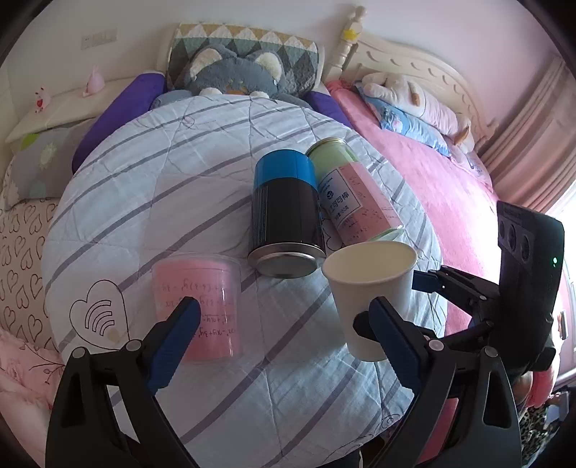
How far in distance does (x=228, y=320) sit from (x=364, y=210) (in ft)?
0.500

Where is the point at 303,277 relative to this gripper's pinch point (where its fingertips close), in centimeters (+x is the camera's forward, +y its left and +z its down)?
(7.8, -2.0, 0.3)

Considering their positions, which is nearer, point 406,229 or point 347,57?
point 406,229

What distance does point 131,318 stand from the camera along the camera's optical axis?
140 millimetres

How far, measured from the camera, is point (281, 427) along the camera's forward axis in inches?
5.08

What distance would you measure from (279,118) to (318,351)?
0.351m

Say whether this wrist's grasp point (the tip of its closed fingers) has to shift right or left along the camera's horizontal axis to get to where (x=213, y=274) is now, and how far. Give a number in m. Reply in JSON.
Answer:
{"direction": "left", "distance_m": 0.042}

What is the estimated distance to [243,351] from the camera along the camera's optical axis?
0.518ft

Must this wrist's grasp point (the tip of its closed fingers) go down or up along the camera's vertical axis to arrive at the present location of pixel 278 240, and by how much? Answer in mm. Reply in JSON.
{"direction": "up", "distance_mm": 32}

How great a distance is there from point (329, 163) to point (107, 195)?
0.248 m

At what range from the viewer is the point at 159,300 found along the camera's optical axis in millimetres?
121

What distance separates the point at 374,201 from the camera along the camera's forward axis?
0.200 meters

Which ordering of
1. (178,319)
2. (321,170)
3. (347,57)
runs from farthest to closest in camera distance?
(347,57)
(321,170)
(178,319)

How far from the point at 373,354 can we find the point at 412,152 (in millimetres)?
957

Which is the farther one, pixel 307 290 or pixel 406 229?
pixel 406 229

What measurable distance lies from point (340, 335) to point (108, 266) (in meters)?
0.221

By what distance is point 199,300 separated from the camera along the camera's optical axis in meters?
0.119

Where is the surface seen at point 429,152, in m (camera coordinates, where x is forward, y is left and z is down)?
(0.909, -0.761, -0.439)

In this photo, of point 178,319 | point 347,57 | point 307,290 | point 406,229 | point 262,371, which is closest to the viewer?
point 178,319

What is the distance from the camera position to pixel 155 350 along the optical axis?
0.065 m

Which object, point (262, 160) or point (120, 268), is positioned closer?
point (120, 268)

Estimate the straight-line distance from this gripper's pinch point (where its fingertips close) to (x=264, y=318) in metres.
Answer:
0.060

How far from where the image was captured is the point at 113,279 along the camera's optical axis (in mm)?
149

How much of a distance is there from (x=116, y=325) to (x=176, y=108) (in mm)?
327

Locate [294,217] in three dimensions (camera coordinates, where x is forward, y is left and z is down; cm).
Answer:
(16.9, -0.9, -1.4)

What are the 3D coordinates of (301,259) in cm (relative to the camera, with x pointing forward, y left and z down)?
(16.2, -1.4, 1.7)

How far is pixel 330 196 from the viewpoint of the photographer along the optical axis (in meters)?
0.224
